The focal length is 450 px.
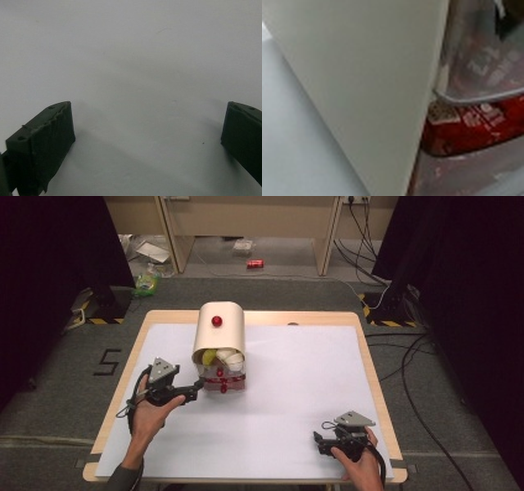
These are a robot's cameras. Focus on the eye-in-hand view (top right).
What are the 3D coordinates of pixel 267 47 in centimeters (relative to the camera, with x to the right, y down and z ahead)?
(-7.9, -3.1, 27.2)

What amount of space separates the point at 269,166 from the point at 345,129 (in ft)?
0.187

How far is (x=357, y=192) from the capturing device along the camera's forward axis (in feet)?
0.709

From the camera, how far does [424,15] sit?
0.329 feet

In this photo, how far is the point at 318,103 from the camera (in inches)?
8.25

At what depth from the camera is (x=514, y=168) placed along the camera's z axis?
0.167 metres

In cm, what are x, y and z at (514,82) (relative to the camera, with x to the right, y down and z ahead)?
(3.1, -0.4, 11.6)

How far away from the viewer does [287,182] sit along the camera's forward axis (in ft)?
0.709

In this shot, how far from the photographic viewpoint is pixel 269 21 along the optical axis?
239 millimetres

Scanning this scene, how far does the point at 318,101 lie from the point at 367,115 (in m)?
0.057

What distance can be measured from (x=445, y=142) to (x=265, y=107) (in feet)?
0.459

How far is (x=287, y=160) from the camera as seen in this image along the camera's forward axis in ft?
0.735

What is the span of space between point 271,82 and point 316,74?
0.071 m

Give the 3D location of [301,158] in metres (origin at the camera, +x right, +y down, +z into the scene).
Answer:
(-0.046, 0.030, 0.225)

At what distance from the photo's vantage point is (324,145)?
0.757 feet

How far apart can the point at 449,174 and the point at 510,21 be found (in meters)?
0.065

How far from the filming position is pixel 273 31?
0.237 meters
